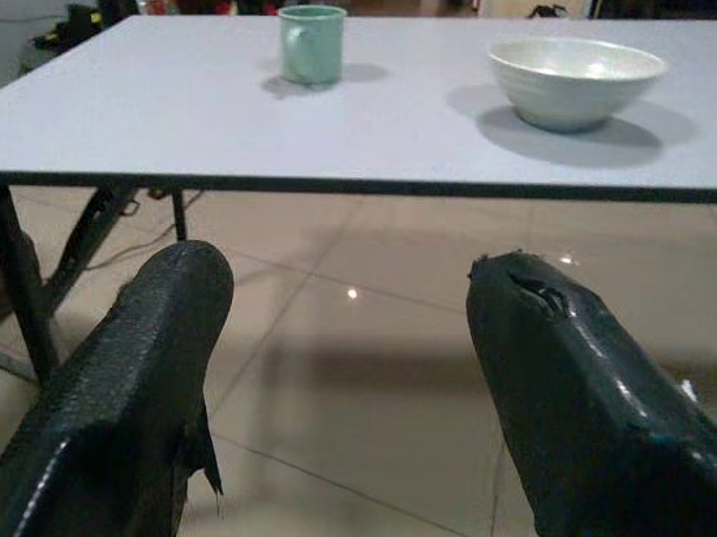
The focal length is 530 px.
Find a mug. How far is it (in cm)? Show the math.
Position in the image: (313, 28)
Endpoints: (282, 44), (342, 44)
Apparent size = 342 − 282 = 60 px
Actual size ≈ 6.8 cm
Depth = focal length × actual size / apparent size = 530 × 6.8 / 60 = 60.1 cm
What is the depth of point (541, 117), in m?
0.47
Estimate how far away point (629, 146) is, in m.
0.46
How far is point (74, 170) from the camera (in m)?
0.44
